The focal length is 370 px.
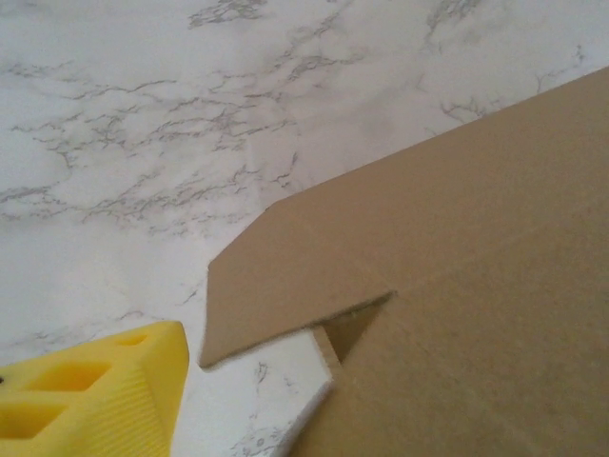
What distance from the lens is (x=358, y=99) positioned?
29.8cm

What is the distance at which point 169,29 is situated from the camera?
0.296m

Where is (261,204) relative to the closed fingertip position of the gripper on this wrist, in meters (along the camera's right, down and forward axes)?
(-0.032, -0.046, 0.181)

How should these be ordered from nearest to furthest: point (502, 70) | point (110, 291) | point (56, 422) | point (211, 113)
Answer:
point (56, 422) < point (110, 291) < point (211, 113) < point (502, 70)

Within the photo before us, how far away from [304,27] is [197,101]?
10.9 centimetres

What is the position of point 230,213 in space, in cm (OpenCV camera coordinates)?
(-5.3, -1.0, 27.2)

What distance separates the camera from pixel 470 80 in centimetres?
31.0

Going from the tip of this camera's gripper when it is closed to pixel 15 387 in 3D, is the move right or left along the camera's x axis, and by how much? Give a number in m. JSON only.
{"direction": "left", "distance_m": 0.049}

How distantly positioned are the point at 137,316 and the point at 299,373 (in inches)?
4.62

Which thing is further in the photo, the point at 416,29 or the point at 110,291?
the point at 416,29

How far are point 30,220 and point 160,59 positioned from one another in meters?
0.153

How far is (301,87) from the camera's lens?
11.65 inches

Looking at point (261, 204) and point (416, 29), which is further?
point (416, 29)

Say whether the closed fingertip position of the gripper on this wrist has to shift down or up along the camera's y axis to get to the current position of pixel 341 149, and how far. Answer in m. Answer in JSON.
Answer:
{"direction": "up", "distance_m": 0.090}

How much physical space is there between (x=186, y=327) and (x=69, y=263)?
9.3 cm

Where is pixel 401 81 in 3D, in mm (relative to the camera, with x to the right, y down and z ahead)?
(80, -119, 304)

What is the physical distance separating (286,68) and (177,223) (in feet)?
0.492

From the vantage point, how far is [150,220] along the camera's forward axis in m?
0.266

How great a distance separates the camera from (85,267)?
0.842 feet

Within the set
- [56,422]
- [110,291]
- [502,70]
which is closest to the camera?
[56,422]

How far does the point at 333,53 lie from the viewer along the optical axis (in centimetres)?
30.4

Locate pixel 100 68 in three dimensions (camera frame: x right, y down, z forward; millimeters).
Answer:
(-157, -123, 285)

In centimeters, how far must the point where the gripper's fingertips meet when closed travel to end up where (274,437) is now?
18.8

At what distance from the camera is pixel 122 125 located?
27.8cm

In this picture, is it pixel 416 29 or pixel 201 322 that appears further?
pixel 416 29

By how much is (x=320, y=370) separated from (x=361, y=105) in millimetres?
204

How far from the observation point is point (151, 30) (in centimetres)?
29.4
